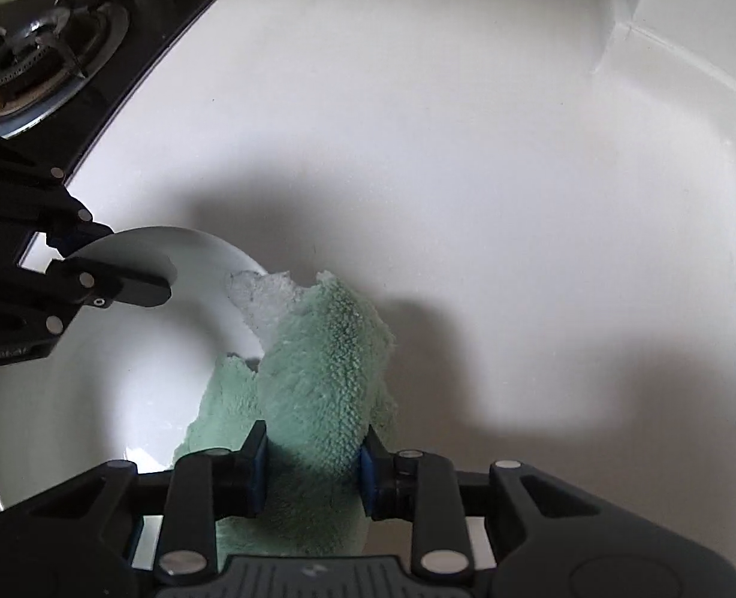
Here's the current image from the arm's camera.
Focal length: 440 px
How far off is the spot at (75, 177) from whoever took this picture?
roughly 0.271 m

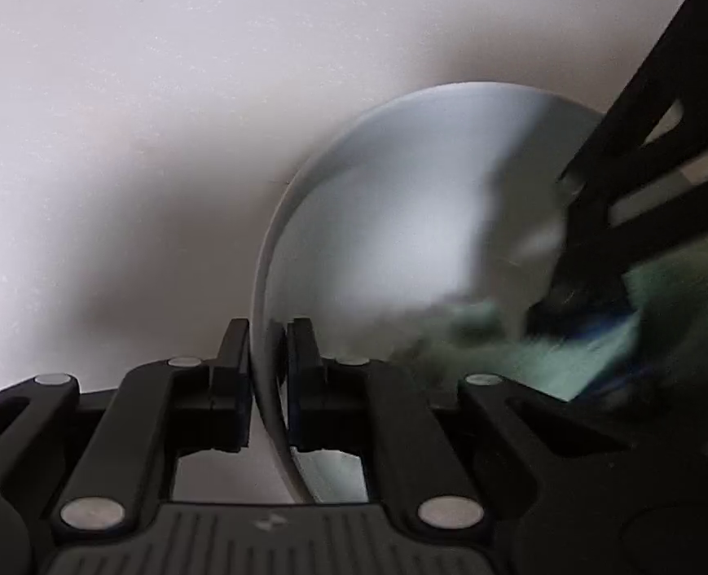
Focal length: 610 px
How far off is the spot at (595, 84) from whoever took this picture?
roughly 0.360 m

